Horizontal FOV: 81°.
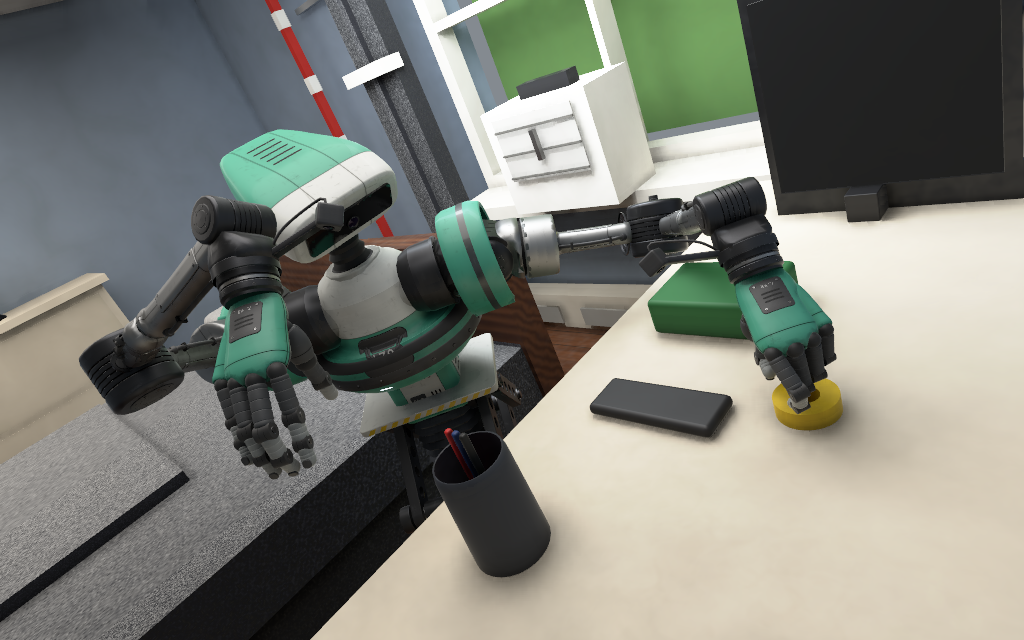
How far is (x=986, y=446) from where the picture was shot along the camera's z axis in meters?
0.56

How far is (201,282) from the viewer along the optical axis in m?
0.65

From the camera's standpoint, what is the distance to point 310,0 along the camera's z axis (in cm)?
321.1

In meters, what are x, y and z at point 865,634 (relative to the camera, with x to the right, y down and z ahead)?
(0.271, 0.241, 0.456)

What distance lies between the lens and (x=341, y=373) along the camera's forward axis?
3.426 feet

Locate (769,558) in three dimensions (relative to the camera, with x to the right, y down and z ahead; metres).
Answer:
(0.233, 0.216, 0.539)

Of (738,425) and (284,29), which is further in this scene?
(284,29)

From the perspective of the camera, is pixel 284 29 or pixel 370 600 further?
pixel 284 29

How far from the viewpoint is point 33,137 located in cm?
353.4

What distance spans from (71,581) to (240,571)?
0.55 meters

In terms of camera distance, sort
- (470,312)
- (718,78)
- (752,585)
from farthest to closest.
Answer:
(718,78)
(470,312)
(752,585)

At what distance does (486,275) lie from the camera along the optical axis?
37.43 inches

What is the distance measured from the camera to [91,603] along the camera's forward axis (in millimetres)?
1451

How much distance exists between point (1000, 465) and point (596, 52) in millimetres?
2365

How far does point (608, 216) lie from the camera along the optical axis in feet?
9.20

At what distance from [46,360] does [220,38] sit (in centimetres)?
242.4

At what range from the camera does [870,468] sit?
0.58 meters

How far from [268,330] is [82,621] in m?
1.35

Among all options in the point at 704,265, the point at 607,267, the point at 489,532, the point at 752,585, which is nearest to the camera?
the point at 752,585

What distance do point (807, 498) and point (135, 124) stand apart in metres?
4.54

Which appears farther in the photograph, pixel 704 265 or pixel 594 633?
pixel 704 265

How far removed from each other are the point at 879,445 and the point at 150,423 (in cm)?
256.4

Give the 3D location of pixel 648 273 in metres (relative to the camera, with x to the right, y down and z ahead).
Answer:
(0.157, -0.054, 0.685)
